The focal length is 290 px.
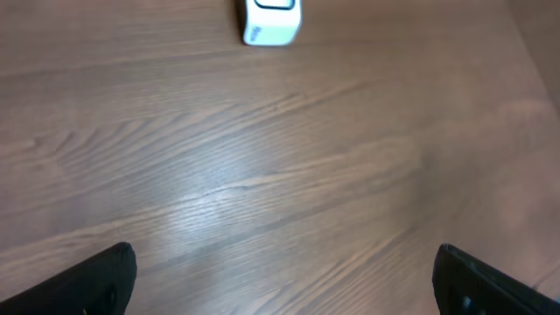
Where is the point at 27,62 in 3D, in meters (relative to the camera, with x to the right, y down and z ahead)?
(-0.325, -0.123, 0.361)

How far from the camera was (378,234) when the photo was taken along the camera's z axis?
485 mm

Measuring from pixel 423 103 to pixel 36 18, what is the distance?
2.199 feet

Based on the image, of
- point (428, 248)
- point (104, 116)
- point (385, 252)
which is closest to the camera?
point (104, 116)

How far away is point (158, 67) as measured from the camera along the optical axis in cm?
41.9

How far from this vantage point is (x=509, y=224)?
0.606 m

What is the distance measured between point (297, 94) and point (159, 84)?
0.222 meters

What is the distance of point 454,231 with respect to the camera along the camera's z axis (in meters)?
0.546

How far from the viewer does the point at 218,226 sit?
39.6cm

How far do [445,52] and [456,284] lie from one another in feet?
2.419

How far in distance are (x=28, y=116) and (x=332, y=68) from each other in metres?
0.466

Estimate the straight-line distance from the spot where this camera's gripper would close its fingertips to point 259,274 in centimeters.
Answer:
33.3

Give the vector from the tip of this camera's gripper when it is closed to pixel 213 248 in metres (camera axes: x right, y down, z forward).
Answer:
(-0.090, 0.088, 0.292)

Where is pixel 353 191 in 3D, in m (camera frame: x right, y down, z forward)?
(0.124, 0.056, 0.487)

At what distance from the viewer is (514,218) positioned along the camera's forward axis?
61.5 cm

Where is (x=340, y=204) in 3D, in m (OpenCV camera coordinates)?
(0.100, 0.076, 0.473)

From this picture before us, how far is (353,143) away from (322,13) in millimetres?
267

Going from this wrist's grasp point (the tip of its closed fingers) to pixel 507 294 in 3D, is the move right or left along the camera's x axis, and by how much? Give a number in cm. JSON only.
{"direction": "right", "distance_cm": 5.3}

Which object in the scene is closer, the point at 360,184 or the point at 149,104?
the point at 149,104

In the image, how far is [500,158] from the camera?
64.6 centimetres

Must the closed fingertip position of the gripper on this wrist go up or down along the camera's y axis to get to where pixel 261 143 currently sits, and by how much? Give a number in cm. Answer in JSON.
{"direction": "up", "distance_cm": 5.8}

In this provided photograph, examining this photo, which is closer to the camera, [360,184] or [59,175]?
[59,175]

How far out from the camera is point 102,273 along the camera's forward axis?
78mm

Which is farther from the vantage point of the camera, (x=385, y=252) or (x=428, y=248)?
(x=428, y=248)

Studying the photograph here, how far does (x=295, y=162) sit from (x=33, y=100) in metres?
0.360

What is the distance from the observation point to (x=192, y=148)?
409 mm

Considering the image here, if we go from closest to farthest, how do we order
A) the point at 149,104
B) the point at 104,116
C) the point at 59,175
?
the point at 59,175 < the point at 104,116 < the point at 149,104
